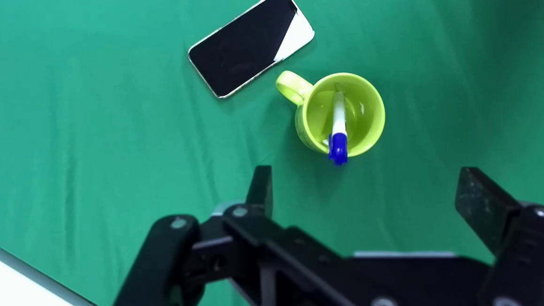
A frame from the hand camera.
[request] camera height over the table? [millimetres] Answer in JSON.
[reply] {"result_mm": 434}
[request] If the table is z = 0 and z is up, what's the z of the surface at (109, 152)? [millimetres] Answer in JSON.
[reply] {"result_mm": 0}
